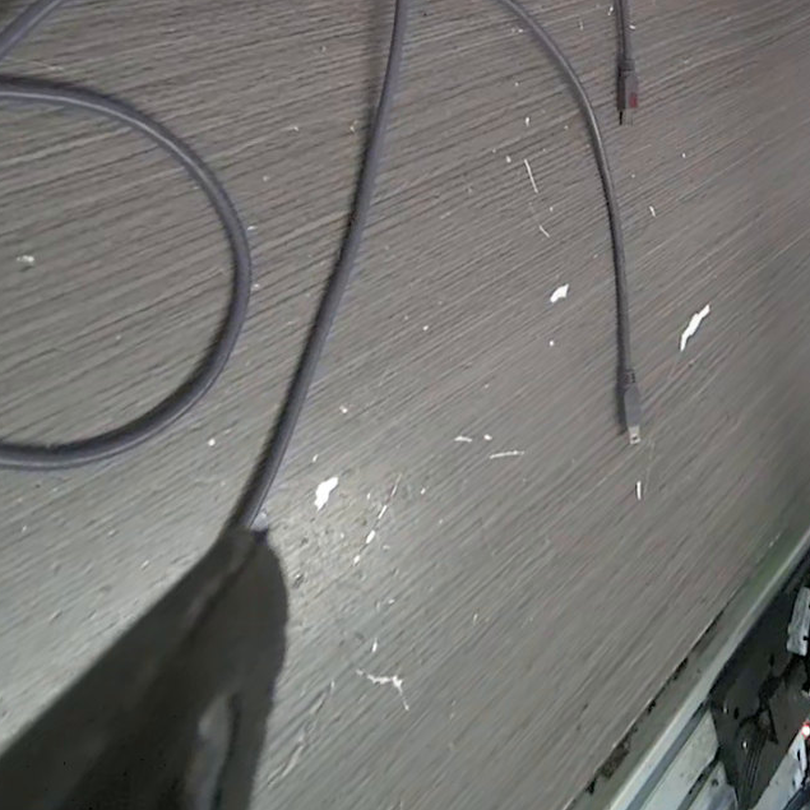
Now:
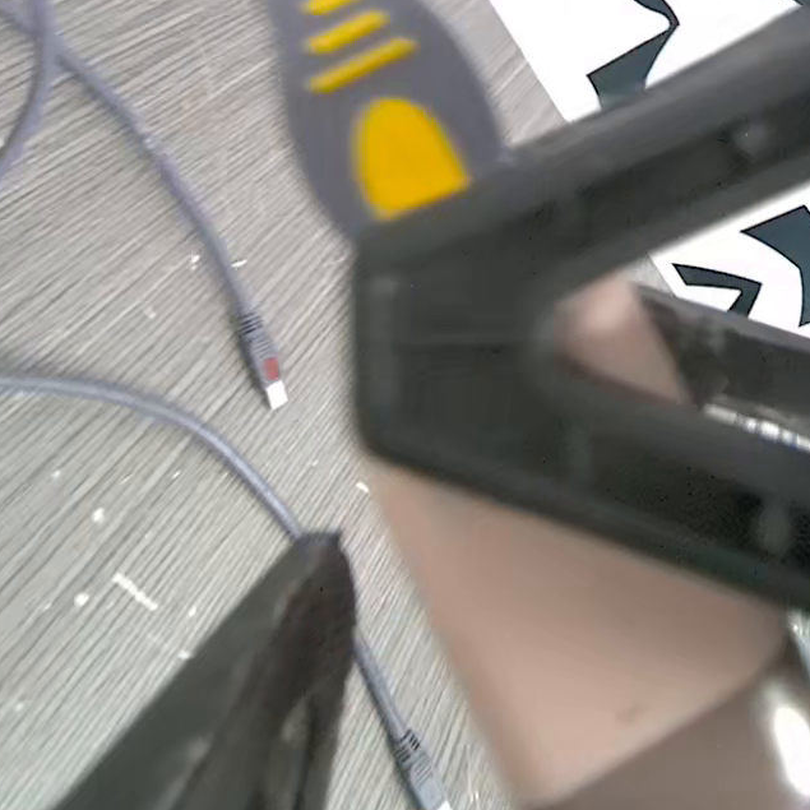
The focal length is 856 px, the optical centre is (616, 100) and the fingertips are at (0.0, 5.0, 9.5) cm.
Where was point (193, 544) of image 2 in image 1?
[563, 171]
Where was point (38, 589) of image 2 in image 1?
[492, 138]
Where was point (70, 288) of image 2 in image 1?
out of view
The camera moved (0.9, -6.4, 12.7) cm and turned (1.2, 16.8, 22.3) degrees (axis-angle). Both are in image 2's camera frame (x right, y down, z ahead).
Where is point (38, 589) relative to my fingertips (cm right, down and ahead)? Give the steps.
Match in image 1: (492, 138)
Lens distortion: small, but non-square pixels can throw off triangulation
Estimated depth ≈ 24.6 cm
Right of the camera ≈ -16.7 cm
Down from the camera ≈ 13.2 cm
Offset = (right, down, depth) - fingertips = (-16.7, 13.2, 24.6) - (0.0, 5.0, 9.5) = (-16.7, 8.2, 15.1) cm
Between the fingers? no
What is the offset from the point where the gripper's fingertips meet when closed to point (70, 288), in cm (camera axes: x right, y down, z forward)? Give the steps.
Match in image 1: out of view, so can't triangulate
Estimated depth ≈ 28.8 cm
Right of the camera ≈ -18.5 cm
Down from the camera ≈ 6.0 cm
Offset = (right, down, depth) - fingertips = (-18.5, 6.0, 28.8) - (0.0, 5.0, 9.5) = (-18.5, 1.0, 19.3) cm
Between the fingers? no
